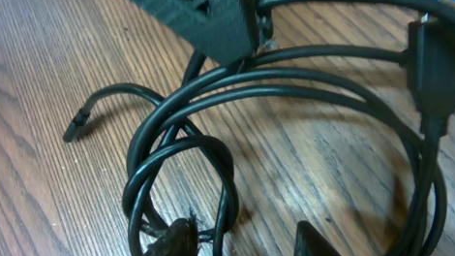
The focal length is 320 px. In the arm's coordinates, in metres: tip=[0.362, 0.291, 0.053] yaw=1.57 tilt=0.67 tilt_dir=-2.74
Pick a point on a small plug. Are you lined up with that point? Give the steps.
Small plug: at (80, 118)
Going straight down, the gripper lands at: (286, 214)
Error right in the picture: about -0.129 m
Error up in the picture: about 0.054 m
Picture right, in the arm's axes = (cos(yaw), sin(yaw)) = (cos(1.57), sin(1.57)) = (0.001, 1.000)
Picture up, in the arm's axes = (-sin(yaw), cos(yaw)) = (-1.000, 0.001)
Move = error right * picture right + error up * picture up = -0.129 * (0.001, 1.000) + 0.054 * (-1.000, 0.001) = (-0.054, -0.129) m
New position = tip + move = (0.362, 0.291) + (-0.054, -0.129) = (0.308, 0.162) m
Distance to move = sqrt((-0.054)^2 + (-0.129)^2) = 0.140 m
Lined up (within 0.02 m)? 0.140 >= 0.02, so no
